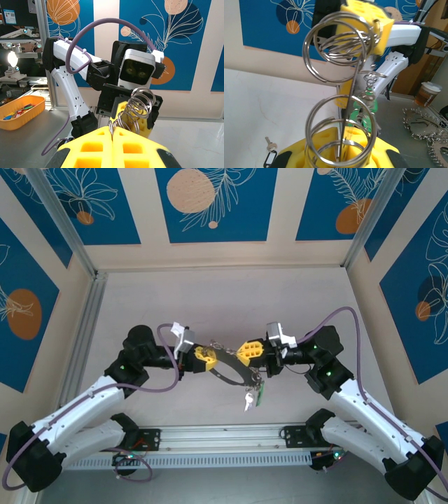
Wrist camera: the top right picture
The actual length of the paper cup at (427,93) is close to 0.137 meters.
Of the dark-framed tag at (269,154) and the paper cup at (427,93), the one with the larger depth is the paper cup.
